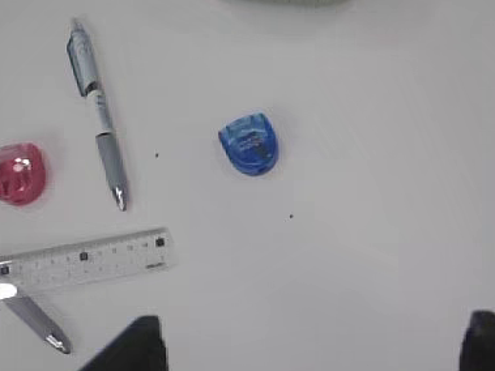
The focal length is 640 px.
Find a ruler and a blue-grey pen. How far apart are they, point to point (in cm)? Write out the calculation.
Ruler: pixel (124, 255), depth: about 43.3 cm
Blue-grey pen: pixel (81, 52), depth: about 46.0 cm
Gap across the image: about 14.7 cm
Depth gap = 46.0 - 43.3 = 2.7 cm
Distance = sqrt(gap across the image^2 + depth gap^2) = sqrt(14.7^2 + 2.7^2) = 14.9 cm
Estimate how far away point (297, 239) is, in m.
0.44
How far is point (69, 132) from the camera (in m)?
0.46
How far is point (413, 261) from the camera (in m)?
0.43
